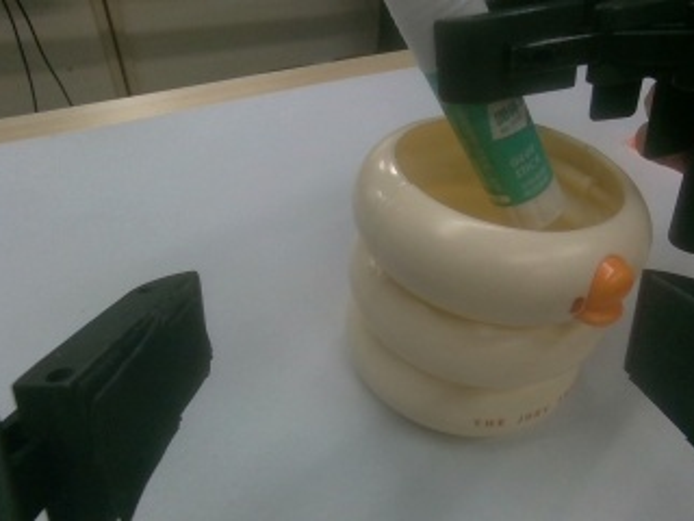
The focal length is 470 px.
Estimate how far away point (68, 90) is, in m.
1.263
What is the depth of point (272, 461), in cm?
18.0
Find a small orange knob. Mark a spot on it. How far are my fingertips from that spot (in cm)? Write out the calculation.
Where the fingertips would meet: at (411, 292), depth: about 11.4 cm
Small orange knob: at (595, 309), depth: about 13.5 cm
Ahead = object depth - fingertip depth = 13.5 - 11.4 = 2.1 cm
Right of the fingertips: about 5.5 cm
Down from the fingertips: about 0.6 cm
Distance = sqrt(ahead^2 + right^2 + down^2) = sqrt(2.1^2 + 5.5^2 + 0.6^2) = 5.9 cm
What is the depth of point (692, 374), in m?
0.082
